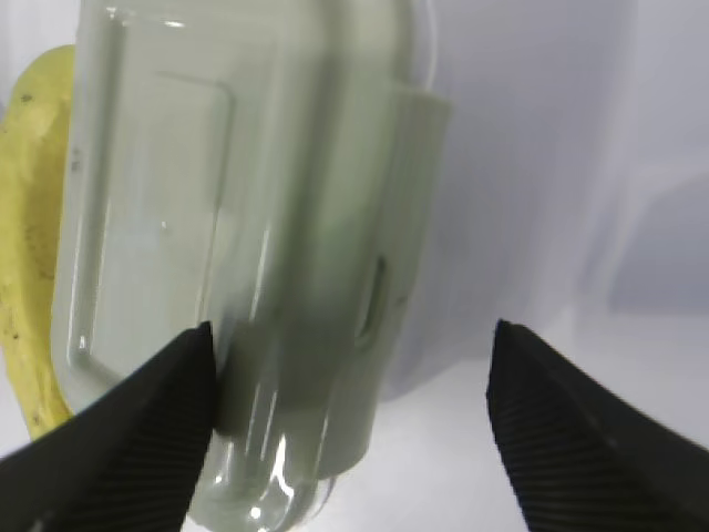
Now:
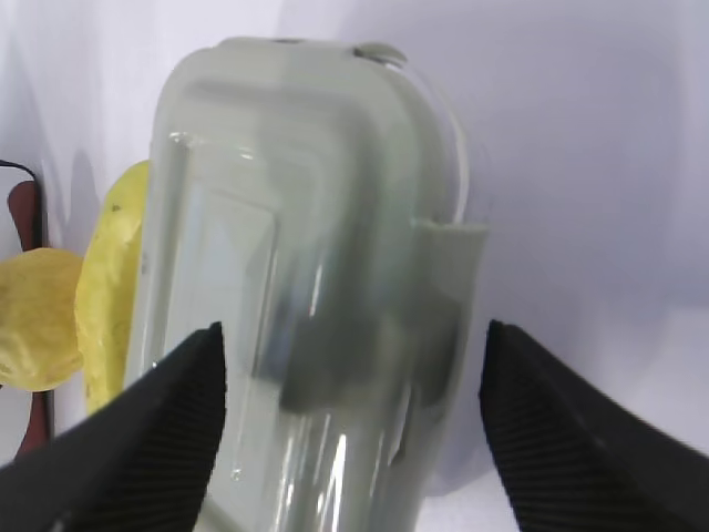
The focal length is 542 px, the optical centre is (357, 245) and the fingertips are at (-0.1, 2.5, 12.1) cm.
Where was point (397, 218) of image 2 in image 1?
[368, 78]
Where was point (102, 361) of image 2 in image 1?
[14, 268]
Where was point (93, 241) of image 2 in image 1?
[2, 135]
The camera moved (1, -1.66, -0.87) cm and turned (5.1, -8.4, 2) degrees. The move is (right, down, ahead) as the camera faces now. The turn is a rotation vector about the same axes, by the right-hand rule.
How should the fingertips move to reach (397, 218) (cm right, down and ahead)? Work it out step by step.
In image 1: (368, 78)
Lens distortion: small
Corrected for the turn = (368, 78) rotated by (-5.1, 8.4, -2) degrees = (442, 126)
Shift in y = 126 - 218 = -92 px
Pixels from centre = 126 - 245 = -119 px
Depth = (focal length * move down - pixels from centre * move ahead) / shift = (542 * (-1.66) - (-119) * (-0.87)) / (-92) = (-899.72 - 103.53) / (-92) = -1003.25 / (-92) = 10.9 cm
Right of the camera = (x - centre x) * depth / focal length = (397 - 357) * 10.9 / 542 = 0.8 cm
Down from the camera = (y - centre y) * depth / focal length = (218 - 245) * 10.9 / 542 = -0.5 cm
Offset = (right, down, depth) - fingertips = (0.8, -0.5, 10.9) - (-0.1, 2.5, 12.1) = (0.9, -3.0, -1.2) cm
Between the fingers? no
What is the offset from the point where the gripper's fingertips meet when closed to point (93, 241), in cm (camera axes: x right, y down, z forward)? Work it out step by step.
In image 1: (2, 135)
Lens distortion: small
Corrected for the turn = (2, 135) rotated by (-5.1, 8.4, -2) degrees = (107, 201)
Shift in y = 201 - 241 = -40 px
Pixels from centre = 201 - 245 = -44 px
Depth = (focal length * move down - pixels from centre * move ahead) / shift = (542 * (-1.66) - (-44) * (-0.87)) / (-40) = (-899.72 - 38.28) / (-40) = -938 / (-40) = 23.4 cm
Right of the camera = (x - centre x) * depth / focal length = (93 - 357) * 23.4 / 542 = -11.4 cm
Down from the camera = (y - centre y) * depth / focal length = (241 - 245) * 23.4 / 542 = -0.2 cm
Offset = (right, down, depth) - fingertips = (-11.4, -0.2, 23.4) - (-0.1, 2.5, 12.1) = (-11.3, -2.7, 11.3) cm
Between the fingers? no
